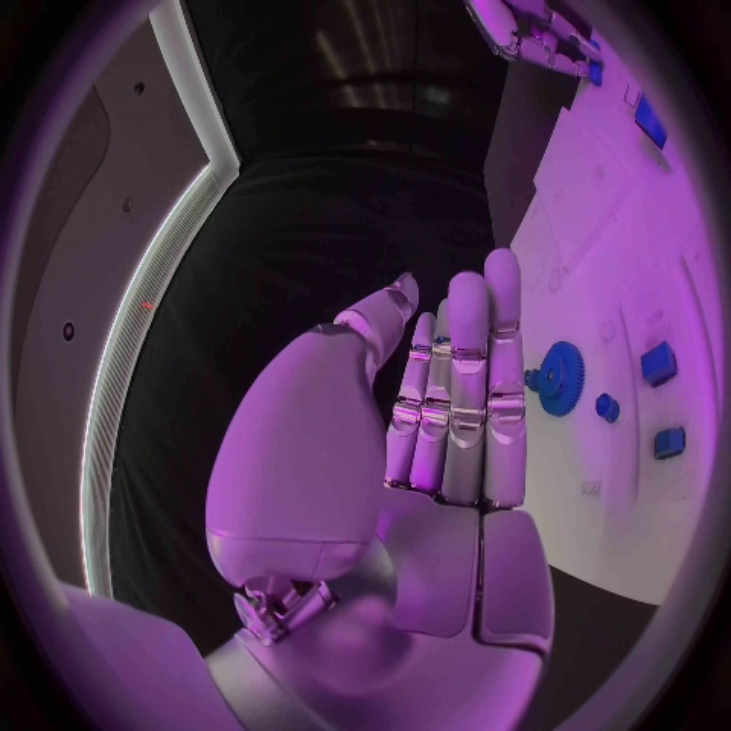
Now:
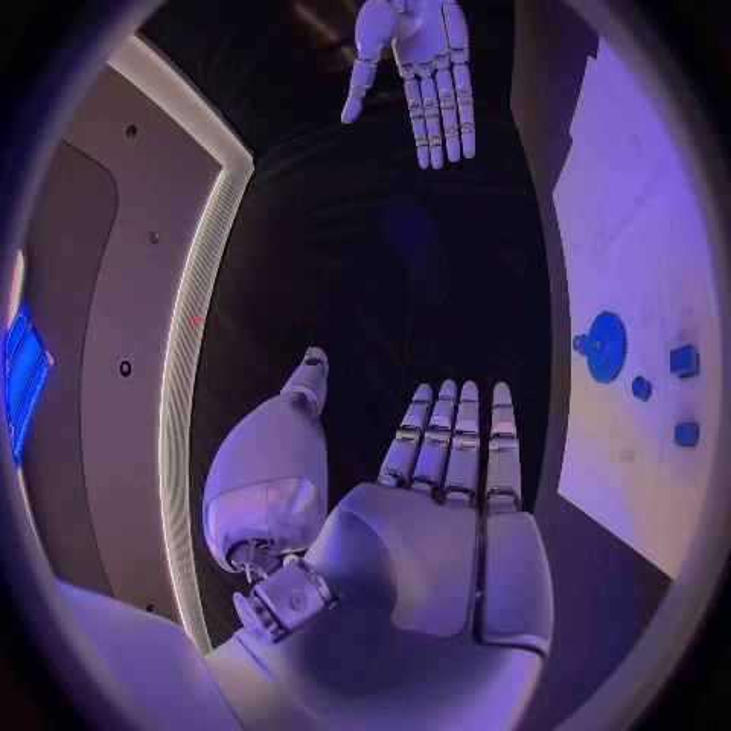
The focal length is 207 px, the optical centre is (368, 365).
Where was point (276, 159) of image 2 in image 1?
[261, 172]
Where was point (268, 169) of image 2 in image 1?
[251, 180]
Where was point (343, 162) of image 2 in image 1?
[321, 192]
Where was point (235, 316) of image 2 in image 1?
[186, 314]
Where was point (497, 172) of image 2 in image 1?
[463, 234]
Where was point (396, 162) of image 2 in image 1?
[370, 205]
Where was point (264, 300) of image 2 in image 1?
[217, 306]
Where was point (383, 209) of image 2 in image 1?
[349, 245]
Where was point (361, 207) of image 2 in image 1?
[329, 239]
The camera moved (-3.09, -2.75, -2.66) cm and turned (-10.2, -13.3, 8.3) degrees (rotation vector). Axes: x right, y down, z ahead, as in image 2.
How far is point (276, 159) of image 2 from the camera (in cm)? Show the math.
Match in image 1: (261, 172)
Lens distortion: too large to triangulate
Estimated depth ≈ 117.6 cm
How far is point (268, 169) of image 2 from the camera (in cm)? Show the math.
Match in image 1: (251, 180)
Lens distortion: too large to triangulate
Estimated depth ≈ 117.9 cm
